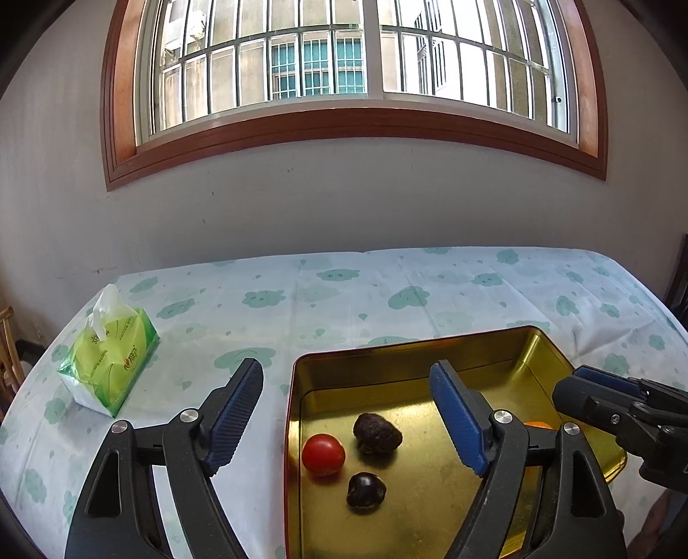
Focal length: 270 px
1. how far is it the dark round fruit at 366,491 to the tomato at 323,455
Roughly is fine. Use a full sentence.
From the dark round fruit at 366,491 to the tomato at 323,455 it is 39 mm.
2. Depth order question: does the tomato at 323,455 come after the cloud-print tablecloth at 344,292 going away from the camera? Yes or no?
no
3. Tell me if the wrinkled brown fruit at 378,432 is beyond 70 mm from the camera. Yes or no?
yes
4. Estimate the real-world distance between the cloud-print tablecloth at 344,292 and the wrinkled brown fruit at 378,432. Roughly is fine. Use a full sentence.
The segment joining the cloud-print tablecloth at 344,292 and the wrinkled brown fruit at 378,432 has a length of 234 mm.
5. What's the 3D distance the gold tray at 554,357 to the spot at pixel 303,247? Roughly is fine. Use a full sentence.
The estimated distance from the spot at pixel 303,247 to the gold tray at 554,357 is 546 mm.
6. What's the distance from my viewpoint to the dark round fruit at 366,491? Roughly is fine. Use a full sentence.
The dark round fruit at 366,491 appears at a camera distance of 131 mm.
7. the depth at the gold tray at 554,357? Roughly is fine. Use a full sentence.
The gold tray at 554,357 is at a depth of 183 mm.
8. Are the camera and the spot at pixel 170,250 separated by more than 400 mm? Yes or no?
yes
